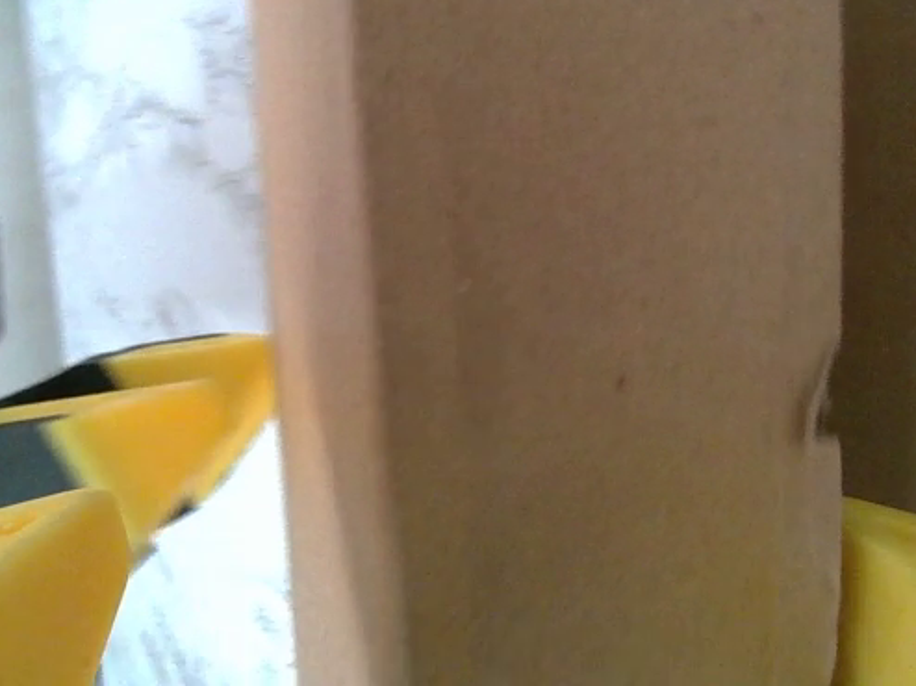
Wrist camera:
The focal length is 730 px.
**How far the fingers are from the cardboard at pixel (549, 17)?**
approx. 6.4 centimetres

